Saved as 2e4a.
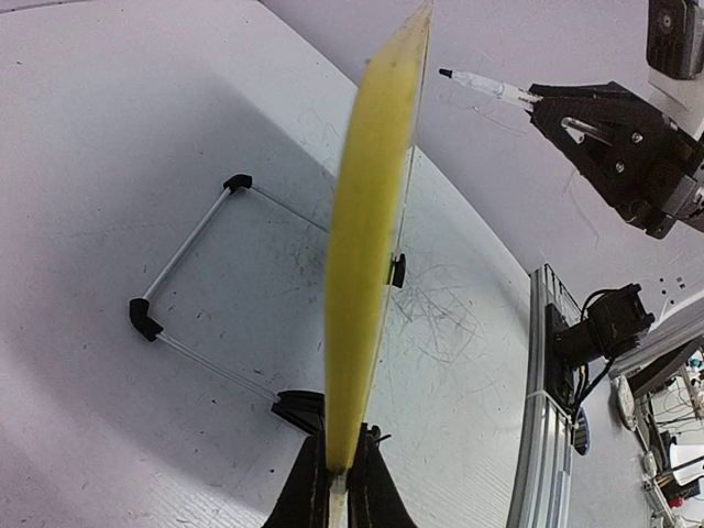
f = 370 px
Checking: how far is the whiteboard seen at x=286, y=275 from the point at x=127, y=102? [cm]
The distance is about 20.3 cm.

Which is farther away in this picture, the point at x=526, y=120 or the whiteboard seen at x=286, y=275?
The point at x=526, y=120.

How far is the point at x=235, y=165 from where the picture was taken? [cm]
Maybe 30.8 cm.

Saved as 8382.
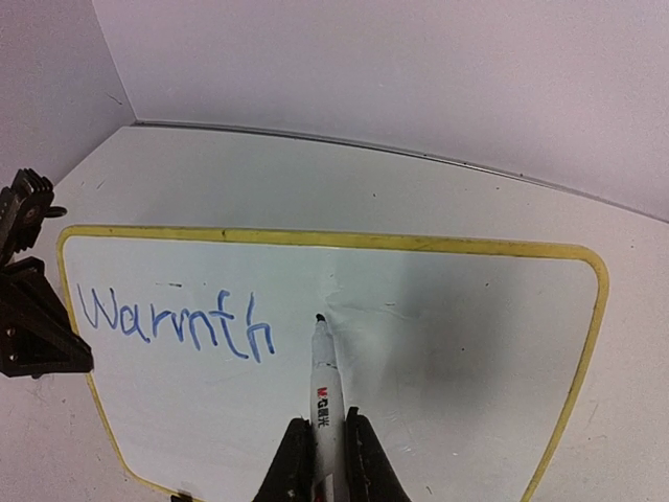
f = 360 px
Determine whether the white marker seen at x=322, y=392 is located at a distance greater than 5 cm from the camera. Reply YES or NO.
YES

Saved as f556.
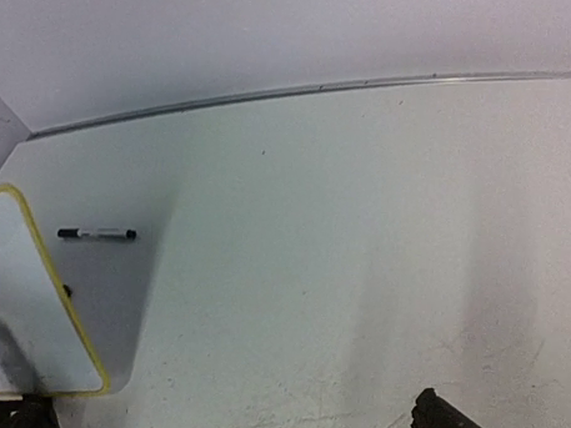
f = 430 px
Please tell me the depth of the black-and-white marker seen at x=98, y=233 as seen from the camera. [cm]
Looks like 51.2 cm.

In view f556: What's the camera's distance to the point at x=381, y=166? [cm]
Roughly 42.8 cm from the viewpoint.

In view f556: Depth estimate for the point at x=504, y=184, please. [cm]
Approximately 36.6 cm.

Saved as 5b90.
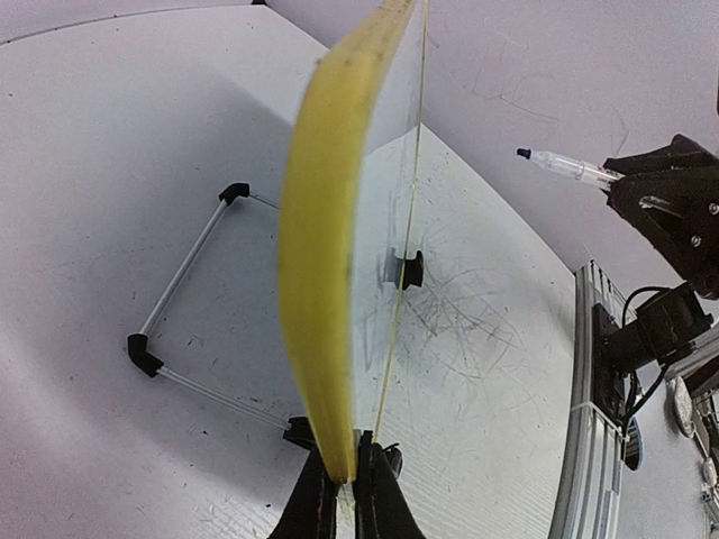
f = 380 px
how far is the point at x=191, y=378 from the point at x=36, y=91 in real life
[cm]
My estimate is 28.3 cm.

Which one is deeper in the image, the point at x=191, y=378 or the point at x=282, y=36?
the point at x=282, y=36

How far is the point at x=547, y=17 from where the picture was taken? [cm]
Roughly 41.8 cm from the viewpoint.

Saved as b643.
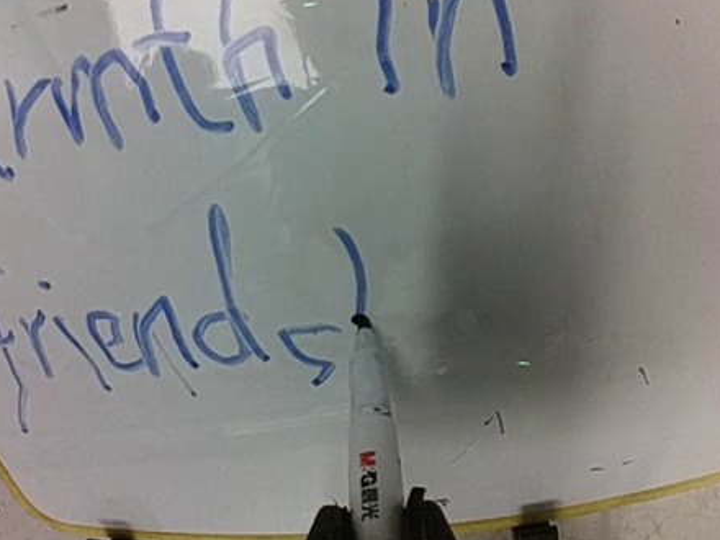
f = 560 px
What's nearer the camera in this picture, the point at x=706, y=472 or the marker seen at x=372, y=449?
Pretty sure it's the marker seen at x=372, y=449.

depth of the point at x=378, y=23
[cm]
Maybe 10.7 cm.

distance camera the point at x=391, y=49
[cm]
It's 11.0 cm away.

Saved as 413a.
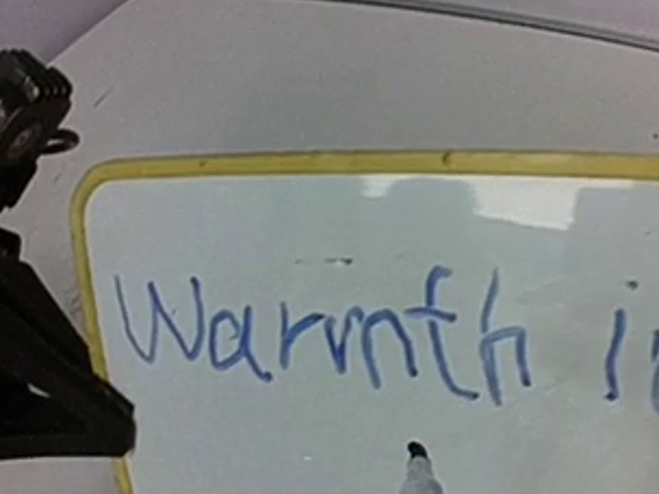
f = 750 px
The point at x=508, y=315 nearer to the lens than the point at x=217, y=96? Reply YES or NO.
YES

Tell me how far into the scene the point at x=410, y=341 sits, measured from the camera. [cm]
Around 19.2 cm.

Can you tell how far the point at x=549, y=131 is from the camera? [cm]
The point at x=549, y=131 sits about 48.4 cm away.

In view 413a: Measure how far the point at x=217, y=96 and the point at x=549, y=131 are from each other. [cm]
The distance is about 29.1 cm.

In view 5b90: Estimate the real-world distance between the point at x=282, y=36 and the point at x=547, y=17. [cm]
My estimate is 39.2 cm.

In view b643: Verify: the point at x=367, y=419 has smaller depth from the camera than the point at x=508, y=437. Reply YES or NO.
YES

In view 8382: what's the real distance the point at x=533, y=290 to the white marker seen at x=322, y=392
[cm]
Approximately 9.7 cm.

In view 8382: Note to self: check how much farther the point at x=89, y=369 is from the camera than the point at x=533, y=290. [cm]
Something like 6.6 cm.

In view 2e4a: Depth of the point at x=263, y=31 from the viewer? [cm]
50.1 cm from the camera.

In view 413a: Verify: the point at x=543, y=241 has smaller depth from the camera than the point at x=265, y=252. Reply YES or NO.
YES

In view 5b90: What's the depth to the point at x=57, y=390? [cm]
Close to 14.9 cm.

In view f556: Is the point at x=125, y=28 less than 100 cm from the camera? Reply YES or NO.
YES

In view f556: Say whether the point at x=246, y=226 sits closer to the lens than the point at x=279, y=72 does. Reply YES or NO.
YES

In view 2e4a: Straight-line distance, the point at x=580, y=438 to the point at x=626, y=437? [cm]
It comes to 34.6 cm.

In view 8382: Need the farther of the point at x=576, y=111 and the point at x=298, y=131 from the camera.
The point at x=298, y=131 is more distant.

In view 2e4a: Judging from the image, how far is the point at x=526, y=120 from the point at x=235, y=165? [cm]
Just about 46.4 cm.

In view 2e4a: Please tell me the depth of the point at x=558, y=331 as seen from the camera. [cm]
I'd estimate 50.1 cm.

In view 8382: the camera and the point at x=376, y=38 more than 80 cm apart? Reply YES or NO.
NO

